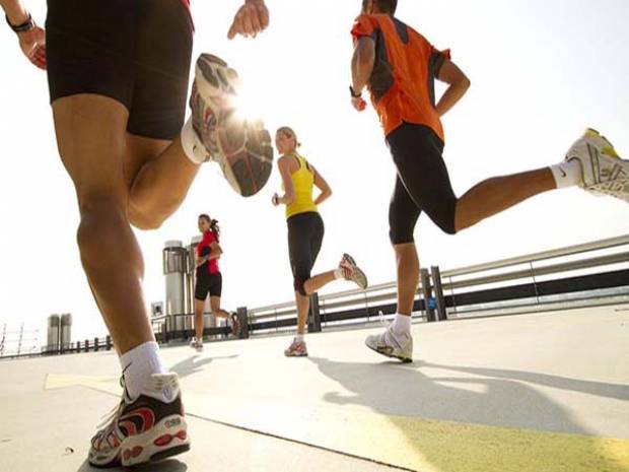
Please tell me the depth of the runner located at (305, 230) as seen from the camera. roughly 11.6 ft
How much is the distance from pixel (154, 178) to the white sock located at (140, 366)? roughly 2.0 ft
Tell which is farther away: pixel (145, 149) or the white sock located at (140, 366). pixel (145, 149)
Not the pixel distance, the real one: how far is pixel (211, 93) from the runner located at (305, 230)? roughly 7.2 ft
What's the distance from my viewpoint to pixel (154, 178)? roughly 5.0 ft
Please identify which of pixel (101, 260) and pixel (211, 93) is nearest the camera. pixel (101, 260)
